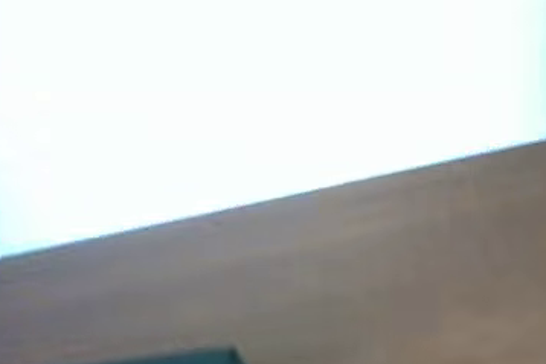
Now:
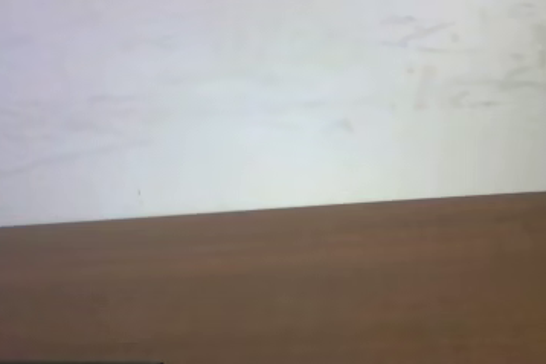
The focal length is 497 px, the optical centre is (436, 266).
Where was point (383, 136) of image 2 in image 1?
[347, 125]
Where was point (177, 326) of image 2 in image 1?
[217, 313]
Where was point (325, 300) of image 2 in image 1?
[325, 276]
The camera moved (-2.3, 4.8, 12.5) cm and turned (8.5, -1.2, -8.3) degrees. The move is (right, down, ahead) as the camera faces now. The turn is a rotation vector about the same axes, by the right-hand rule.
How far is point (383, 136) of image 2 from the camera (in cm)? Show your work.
In image 1: (347, 125)
Lens distortion: small
Corrected for the turn = (347, 125) rotated by (-8.5, 1.2, 8.3) degrees = (376, 192)
Shift in y = 192 - 136 = 56 px
Pixels from centre = 192 - 266 = -74 px
Depth = (focal length × move down - pixels from centre × move ahead) / shift = (497 × 4.8 - (-74) × 12.5) / 56 = (2385.6 - (-925)) / 56 = 3310.6 / 56 = 59.1 cm
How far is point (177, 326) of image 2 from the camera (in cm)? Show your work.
In image 1: (217, 313)
Lens distortion: small
Corrected for the turn = (217, 313) rotated by (-8.5, 1.2, 8.3) degrees = (215, 356)
Shift in x = 215 - 177 = 38 px
Pixels from centre = 215 - 436 = -221 px
Depth = (focal length × move right - pixels from centre × move ahead) / shift = (497 × (-2.3) - (-221) × 12.5) / 38 = (-1143.1 - (-2762.5)) / 38 = 1619.4 / 38 = 42.6 cm
